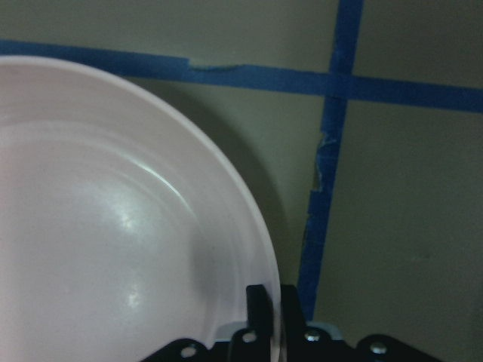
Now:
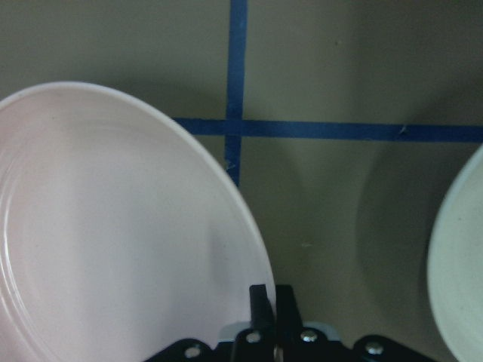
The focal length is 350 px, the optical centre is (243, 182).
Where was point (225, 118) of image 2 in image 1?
[328, 71]
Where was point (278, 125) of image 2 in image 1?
[402, 87]
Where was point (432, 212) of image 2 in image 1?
out of view
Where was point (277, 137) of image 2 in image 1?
[398, 104]
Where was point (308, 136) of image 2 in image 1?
[441, 106]
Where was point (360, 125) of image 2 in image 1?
out of view
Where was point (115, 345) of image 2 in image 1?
out of view
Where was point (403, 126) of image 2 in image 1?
out of view
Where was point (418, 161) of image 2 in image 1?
out of view
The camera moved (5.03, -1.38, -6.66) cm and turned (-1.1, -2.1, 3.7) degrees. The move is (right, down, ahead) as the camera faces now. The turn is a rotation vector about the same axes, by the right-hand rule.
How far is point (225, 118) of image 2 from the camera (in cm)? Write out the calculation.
In image 1: (328, 71)
Lens distortion: small
Without the rotation = (328, 71) rotated by (1.1, 2.1, -3.7) degrees = (335, 57)
Disparity in x = 335 - 225 = 110 px
Pixels from centre = 335 - 243 = 92 px
Depth = (focal length · move right - pixels from centre · move ahead) / disparity = (350 · 5.03 - 92 · (-6.66)) / 110 = (1760.5 - (-612.72)) / 110 = 2373.22 / 110 = 21.6 cm
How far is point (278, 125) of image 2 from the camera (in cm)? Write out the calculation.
In image 1: (402, 87)
Lens distortion: small
Without the rotation = (402, 87) rotated by (1.1, 2.1, -3.7) degrees = (412, 67)
Disparity in x = 412 - 278 = 134 px
Pixels from centre = 412 - 243 = 169 px
Depth = (focal length · move right - pixels from centre · move ahead) / disparity = (350 · 5.03 - 169 · (-6.66)) / 134 = (1760.5 - (-1125.54)) / 134 = 2886.04 / 134 = 21.5 cm
